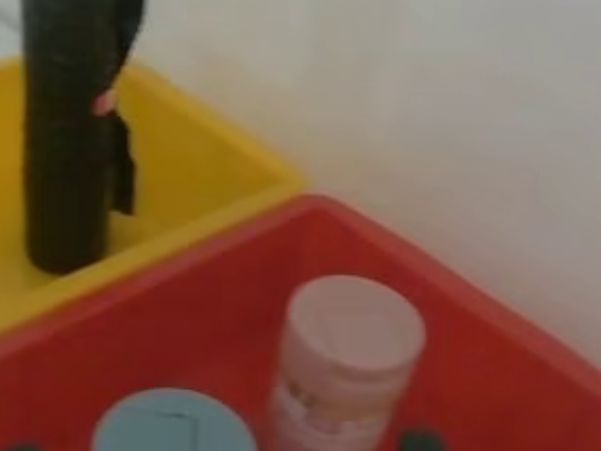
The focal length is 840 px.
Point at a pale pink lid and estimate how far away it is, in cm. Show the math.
Location: (354, 327)
Edges: (289, 314), (424, 341)
Size in pixels = sqrt((424 - 289)^2 + (341 - 314)^2) = 138 px
True size: about 4.8 cm
Distance = focal length * true size / size in pixels = 840 * 4.8 / 138 = 29.2 cm
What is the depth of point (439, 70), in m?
0.38
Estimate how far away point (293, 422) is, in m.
0.31
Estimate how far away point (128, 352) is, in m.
0.33
